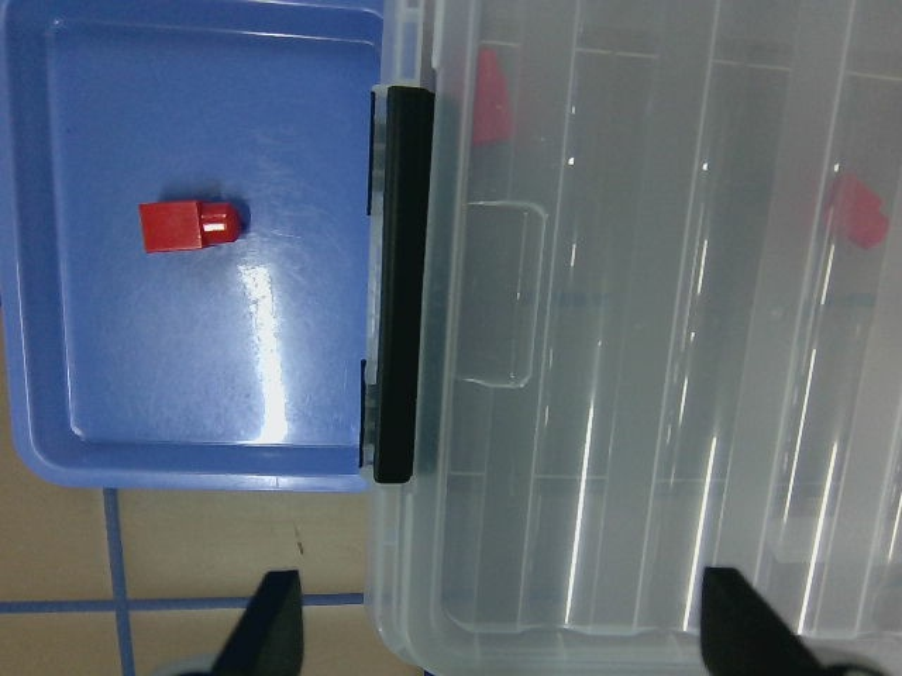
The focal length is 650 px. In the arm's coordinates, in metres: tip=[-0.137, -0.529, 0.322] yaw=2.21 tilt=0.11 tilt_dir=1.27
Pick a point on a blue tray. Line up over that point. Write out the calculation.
Blue tray: pixel (186, 369)
Where the gripper would land: (458, 398)
Error right in the image: about -0.183 m
Error up in the image: about -0.021 m (measured in the arm's xy plane; from this camera angle, the point appears above the landing spot)
Image right, in the arm's axes = (cos(yaw), sin(yaw)) = (cos(2.21), sin(2.21)) = (-0.597, 0.803)
Image up, in the arm's axes = (-sin(yaw), cos(yaw)) = (-0.803, -0.597)
Move = error right * image right + error up * image up = -0.183 * (-0.597, 0.803) + (-0.021) * (-0.803, -0.597) = (0.126, -0.134) m
New position = tip + move = (-0.137, -0.529) + (0.126, -0.134) = (-0.011, -0.663) m
Distance to move = sqrt(0.126^2 + (-0.134)^2) = 0.184 m
Lined up before the move (within 0.02 m)? 0.184 >= 0.02, so no
